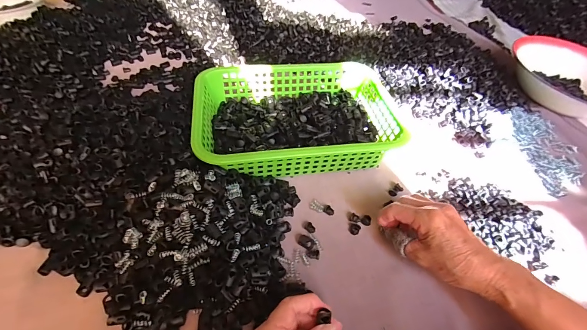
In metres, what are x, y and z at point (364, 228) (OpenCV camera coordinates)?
(0.095, 0.085, 0.401)

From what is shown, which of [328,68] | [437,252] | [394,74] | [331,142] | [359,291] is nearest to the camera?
[437,252]

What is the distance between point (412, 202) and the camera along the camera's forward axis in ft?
1.156

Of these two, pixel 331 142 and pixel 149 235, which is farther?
pixel 331 142

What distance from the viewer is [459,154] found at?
0.523 metres

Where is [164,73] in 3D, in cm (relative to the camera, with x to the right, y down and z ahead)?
(-26.2, -18.5, 62.1)

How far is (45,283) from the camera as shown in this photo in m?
0.328

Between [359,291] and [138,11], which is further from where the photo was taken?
[138,11]

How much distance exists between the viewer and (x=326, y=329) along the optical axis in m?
0.271

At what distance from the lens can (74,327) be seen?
0.306 m

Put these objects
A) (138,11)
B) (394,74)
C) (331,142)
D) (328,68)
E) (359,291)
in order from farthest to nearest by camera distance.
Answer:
(138,11)
(394,74)
(328,68)
(331,142)
(359,291)

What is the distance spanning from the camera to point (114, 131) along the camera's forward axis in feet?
1.389

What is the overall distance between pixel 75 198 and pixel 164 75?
0.333 metres

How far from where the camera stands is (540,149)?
0.547m

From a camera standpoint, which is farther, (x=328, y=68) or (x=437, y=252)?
(x=328, y=68)

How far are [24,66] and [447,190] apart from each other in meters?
0.777

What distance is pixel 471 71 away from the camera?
63.6 centimetres

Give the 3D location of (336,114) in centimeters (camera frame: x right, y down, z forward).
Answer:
(6.9, -8.1, 49.0)

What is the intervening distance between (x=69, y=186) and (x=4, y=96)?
0.315 metres

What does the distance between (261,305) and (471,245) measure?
0.224 meters

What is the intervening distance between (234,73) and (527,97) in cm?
63.7

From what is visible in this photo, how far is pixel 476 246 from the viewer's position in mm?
303

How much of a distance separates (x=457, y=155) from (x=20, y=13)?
3.355ft
